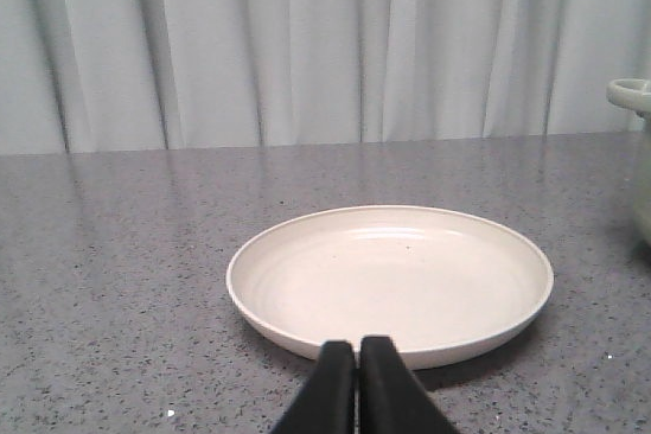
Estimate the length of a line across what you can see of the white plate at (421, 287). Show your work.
True size ≈ 18.7 cm
Opposite edges: (228, 269), (546, 299)
Apparent size = sqrt((546 - 228)^2 + (299 - 269)^2) = 319 px
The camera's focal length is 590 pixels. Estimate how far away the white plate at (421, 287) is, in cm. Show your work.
Distance from the camera = focal length * true size / apparent size = 590 * 18.7 / 319 = 34.6 cm
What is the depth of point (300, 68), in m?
0.71
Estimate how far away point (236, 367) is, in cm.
31.5
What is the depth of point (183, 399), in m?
0.29
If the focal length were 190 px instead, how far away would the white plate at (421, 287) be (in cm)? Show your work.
Distance from the camera = focal length * true size / apparent size = 190 * 18.7 / 319 = 11.1 cm
